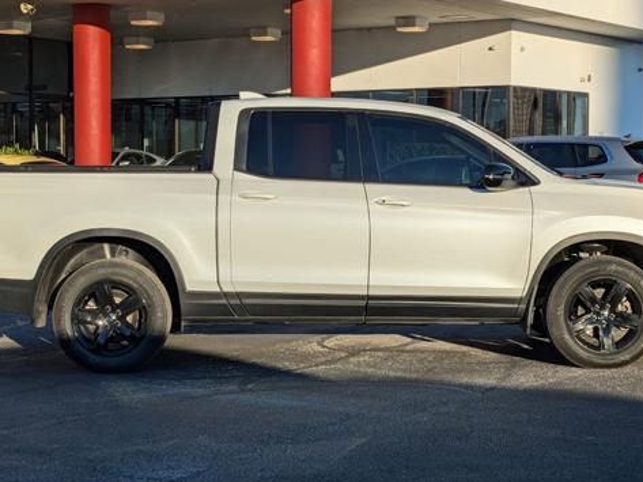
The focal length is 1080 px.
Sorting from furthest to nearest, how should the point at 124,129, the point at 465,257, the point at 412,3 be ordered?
the point at 124,129
the point at 412,3
the point at 465,257

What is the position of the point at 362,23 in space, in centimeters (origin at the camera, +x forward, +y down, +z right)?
(2665, -540, 101)

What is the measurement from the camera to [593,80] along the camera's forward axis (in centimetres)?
2787

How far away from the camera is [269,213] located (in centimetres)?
768

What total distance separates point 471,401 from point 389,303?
3.36ft

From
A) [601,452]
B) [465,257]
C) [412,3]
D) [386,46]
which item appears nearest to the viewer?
[601,452]

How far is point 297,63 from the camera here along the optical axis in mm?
20012

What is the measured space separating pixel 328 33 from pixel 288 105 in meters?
12.6

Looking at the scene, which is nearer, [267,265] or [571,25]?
[267,265]

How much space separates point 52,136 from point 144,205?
2498cm

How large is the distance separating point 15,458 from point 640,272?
4604mm

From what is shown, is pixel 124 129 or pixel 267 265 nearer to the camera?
pixel 267 265

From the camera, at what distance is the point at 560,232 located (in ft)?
25.6

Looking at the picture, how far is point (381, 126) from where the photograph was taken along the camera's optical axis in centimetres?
793

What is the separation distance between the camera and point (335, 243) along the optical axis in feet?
25.2

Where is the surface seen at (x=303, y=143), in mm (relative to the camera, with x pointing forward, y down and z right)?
(7873, -715, -129)

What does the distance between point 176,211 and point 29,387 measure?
62.9 inches

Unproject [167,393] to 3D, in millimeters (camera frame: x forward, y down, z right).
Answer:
(7330, 1030, -1039)

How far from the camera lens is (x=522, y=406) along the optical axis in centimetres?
690

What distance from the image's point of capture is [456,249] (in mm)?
7706

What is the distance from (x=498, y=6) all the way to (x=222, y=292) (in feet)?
54.9

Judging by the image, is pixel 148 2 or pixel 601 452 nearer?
pixel 601 452

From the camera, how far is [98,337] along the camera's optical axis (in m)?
7.90
